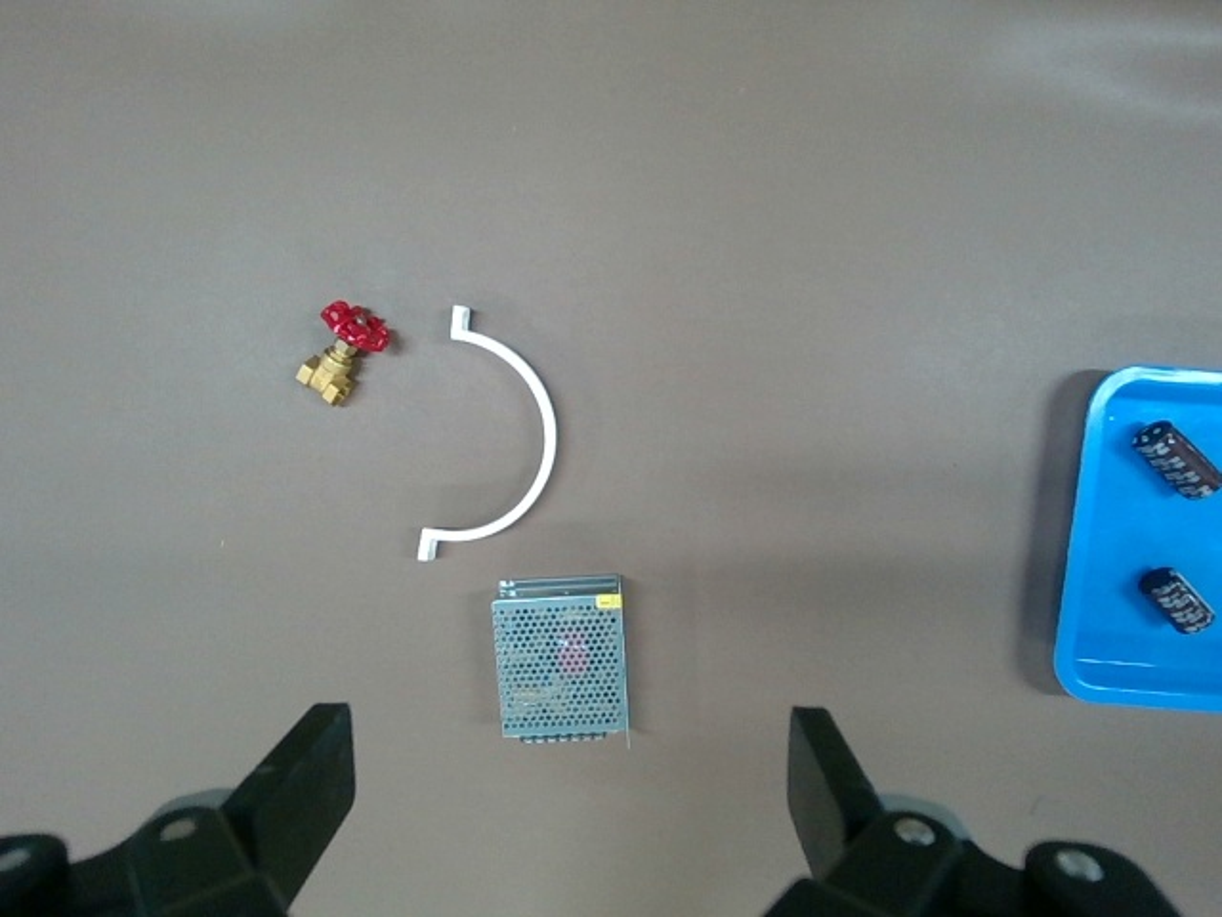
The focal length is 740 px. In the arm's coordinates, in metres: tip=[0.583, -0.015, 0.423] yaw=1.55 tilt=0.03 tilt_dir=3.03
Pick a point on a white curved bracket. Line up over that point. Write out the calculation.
White curved bracket: pixel (461, 323)
Where the gripper would land: (603, 515)
Error right in the image ≈ -0.105 m
Error up in the image ≈ 0.150 m
Image right, in the arm's axes = (cos(yaw), sin(yaw)) = (cos(1.55), sin(1.55)) = (0.021, 1.000)
Image up, in the arm's axes = (-sin(yaw), cos(yaw)) = (-1.000, 0.021)
Move = error right * image right + error up * image up = -0.105 * (0.021, 1.000) + 0.150 * (-1.000, 0.021) = (-0.152, -0.102) m
New position = tip + move = (0.583, -0.015) + (-0.152, -0.102) = (0.431, -0.117) m
Distance to move = sqrt((-0.152)^2 + (-0.102)^2) = 0.183 m
Lined up to begin with (within 0.02 m)? 0.183 >= 0.02, so no
